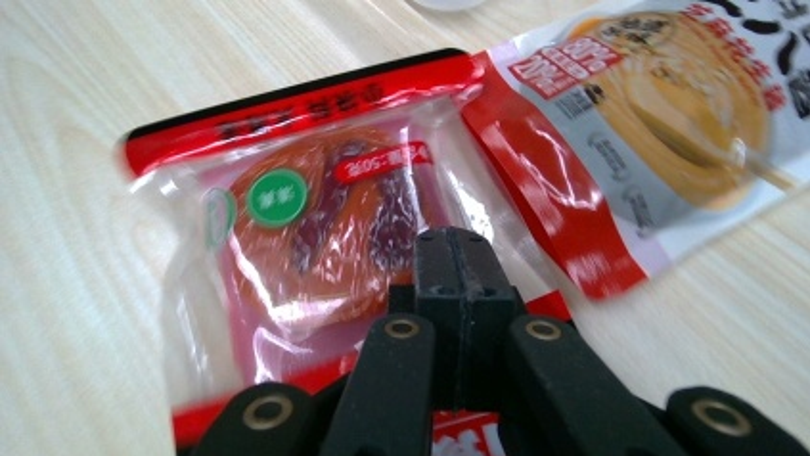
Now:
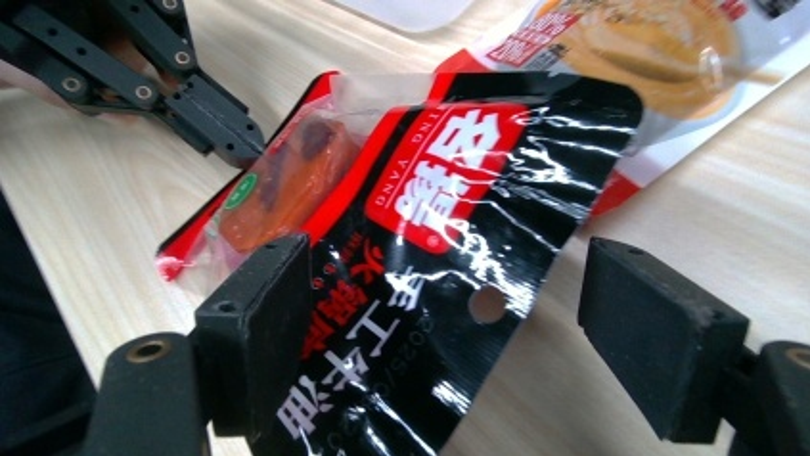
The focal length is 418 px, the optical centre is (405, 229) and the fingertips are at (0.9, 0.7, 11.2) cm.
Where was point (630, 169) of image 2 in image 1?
[641, 253]
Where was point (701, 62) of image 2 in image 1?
[732, 149]
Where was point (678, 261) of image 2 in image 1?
[662, 357]
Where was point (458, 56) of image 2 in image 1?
[478, 58]
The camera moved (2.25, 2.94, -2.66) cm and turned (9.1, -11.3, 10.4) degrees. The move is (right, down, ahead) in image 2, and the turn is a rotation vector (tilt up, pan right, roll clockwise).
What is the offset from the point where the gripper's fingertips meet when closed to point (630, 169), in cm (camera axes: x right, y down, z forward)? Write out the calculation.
In image 1: (641, 253)
Lens distortion: small
Without the rotation = (641, 253) rotated by (-9.1, 11.3, -10.4) degrees = (777, 270)
Shift in x = 777 - 630 = 147 px
Pixels from centre = 777 - 405 = 372 px
Depth = (focal length · move right - pixels from centre · move ahead) / shift = (418 · 2.25 - 372 · (-2.66)) / 147 = (940.5 - (-989.52)) / 147 = 1930.02 / 147 = 13.1 cm
Right of the camera = (x - centre x) · depth / focal length = (630 - 405) · 13.1 / 418 = 7.1 cm
Down from the camera = (y - centre y) · depth / focal length = (169 - 229) · 13.1 / 418 = -1.9 cm
From the fingertips = (right, down, depth) - fingertips = (7.1, -1.9, 13.1) - (0.9, 0.7, 11.2) = (6.2, -2.6, 1.9) cm
Would closing now pinch that exact spot? no
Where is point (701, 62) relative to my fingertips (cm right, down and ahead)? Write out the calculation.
In image 1: (732, 149)
Lens distortion: small
Without the rotation = (732, 149) rotated by (-9.1, 11.3, -10.4) degrees = (857, 132)
Shift in x = 857 - 701 = 156 px
Pixels from centre = 857 - 405 = 452 px
Depth = (focal length · move right - pixels from centre · move ahead) / shift = (418 · 2.25 - 452 · (-2.66)) / 156 = (940.5 - (-1202.32)) / 156 = 2142.82 / 156 = 13.7 cm
Right of the camera ≈ 9.8 cm
Down from the camera ≈ -5.6 cm
From the fingertips = (right, down, depth) - fingertips = (9.8, -5.6, 13.7) - (0.9, 0.7, 11.2) = (8.9, -6.3, 2.5) cm
Would closing now pinch that exact spot? no
